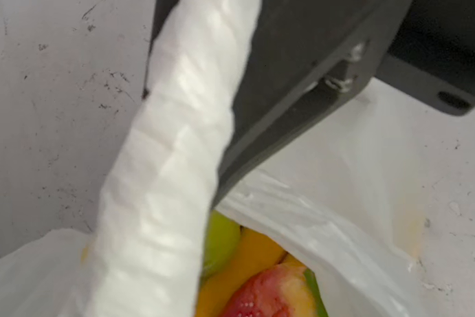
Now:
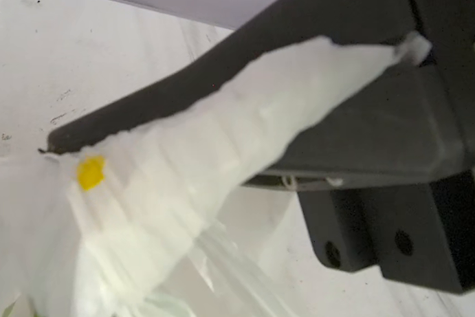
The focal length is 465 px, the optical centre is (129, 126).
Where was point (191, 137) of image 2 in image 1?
moved
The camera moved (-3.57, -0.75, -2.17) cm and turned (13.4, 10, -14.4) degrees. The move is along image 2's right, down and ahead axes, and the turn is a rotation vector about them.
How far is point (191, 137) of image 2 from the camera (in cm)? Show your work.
In image 1: it moved, so can't triangulate
Depth by eye ≈ 8.2 cm
